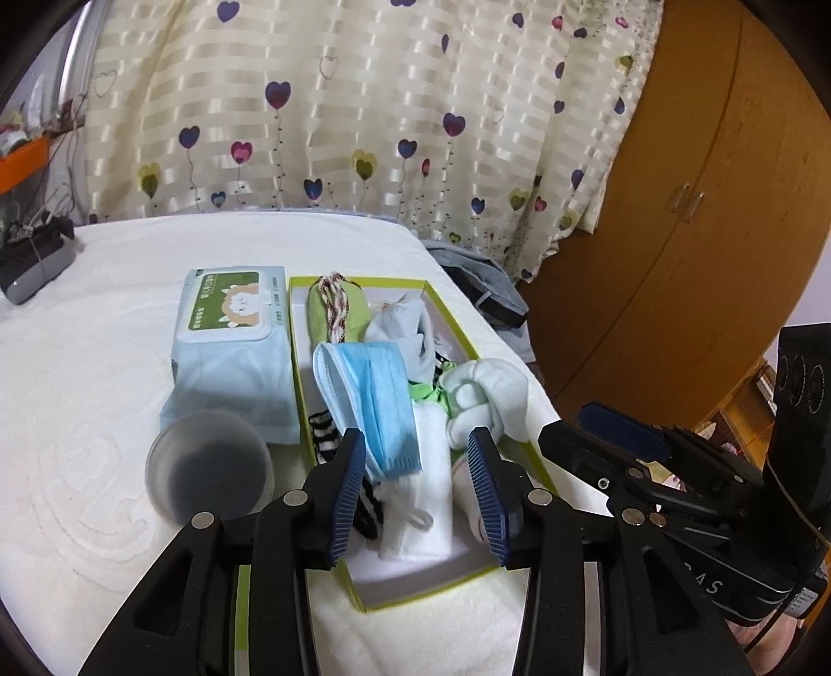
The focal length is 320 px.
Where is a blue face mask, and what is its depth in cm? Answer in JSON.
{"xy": [362, 378], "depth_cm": 17.7}
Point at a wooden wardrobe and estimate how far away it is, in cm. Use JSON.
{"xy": [653, 313], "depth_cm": 69.3}
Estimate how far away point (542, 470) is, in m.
0.210
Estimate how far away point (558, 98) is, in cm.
60.6
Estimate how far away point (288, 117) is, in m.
0.474
